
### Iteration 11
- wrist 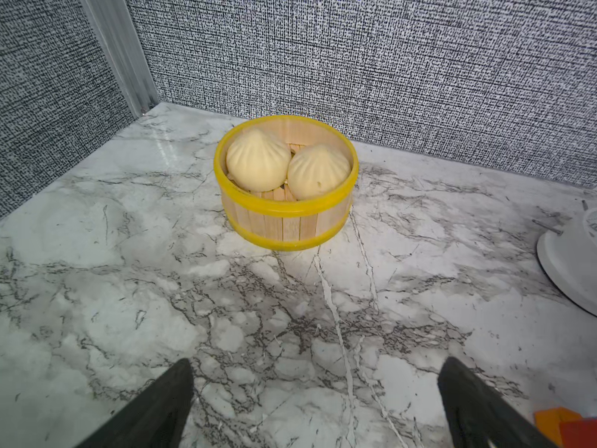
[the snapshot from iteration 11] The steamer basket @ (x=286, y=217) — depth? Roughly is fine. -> 24 centimeters.
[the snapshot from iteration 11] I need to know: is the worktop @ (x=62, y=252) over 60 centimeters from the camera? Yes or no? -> No.

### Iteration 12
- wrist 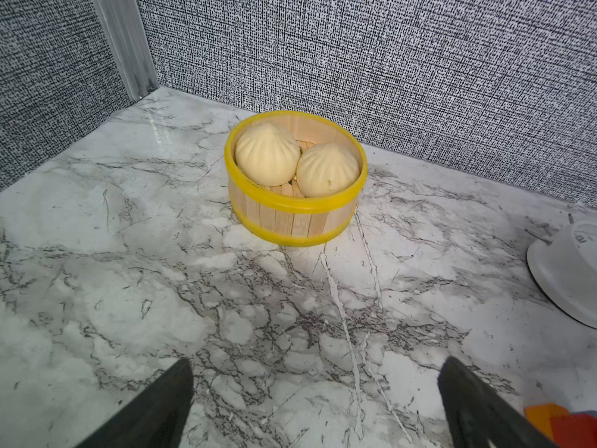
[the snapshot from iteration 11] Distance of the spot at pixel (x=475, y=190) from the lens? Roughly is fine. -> 36 centimeters.
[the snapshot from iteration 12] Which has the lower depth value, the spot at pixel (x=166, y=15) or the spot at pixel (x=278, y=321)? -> The spot at pixel (x=278, y=321).

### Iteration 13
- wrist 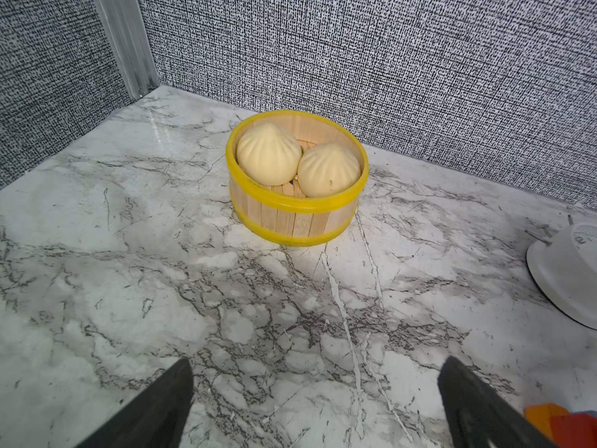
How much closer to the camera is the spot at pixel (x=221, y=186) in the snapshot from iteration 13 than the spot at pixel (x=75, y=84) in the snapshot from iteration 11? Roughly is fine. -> 9 centimeters.
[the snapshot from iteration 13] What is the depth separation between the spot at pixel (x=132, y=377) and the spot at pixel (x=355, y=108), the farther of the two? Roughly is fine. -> 25 centimeters.
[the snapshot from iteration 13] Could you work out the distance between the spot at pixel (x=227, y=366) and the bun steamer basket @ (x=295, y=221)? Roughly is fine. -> 13 centimeters.
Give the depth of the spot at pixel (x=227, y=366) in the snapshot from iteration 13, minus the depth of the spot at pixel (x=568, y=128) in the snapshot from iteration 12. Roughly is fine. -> -17 centimeters.
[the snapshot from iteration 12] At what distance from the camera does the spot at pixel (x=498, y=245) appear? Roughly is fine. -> 32 centimeters.
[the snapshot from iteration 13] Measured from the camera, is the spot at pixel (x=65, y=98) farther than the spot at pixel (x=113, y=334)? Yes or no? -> Yes.
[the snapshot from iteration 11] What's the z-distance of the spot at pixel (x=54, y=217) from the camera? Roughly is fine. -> 30 centimeters.
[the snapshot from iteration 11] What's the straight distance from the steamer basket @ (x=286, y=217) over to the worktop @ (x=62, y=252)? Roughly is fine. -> 24 centimeters.
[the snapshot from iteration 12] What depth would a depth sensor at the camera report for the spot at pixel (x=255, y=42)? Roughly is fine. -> 42 centimeters.
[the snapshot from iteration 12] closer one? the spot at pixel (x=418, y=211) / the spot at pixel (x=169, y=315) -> The spot at pixel (x=169, y=315).
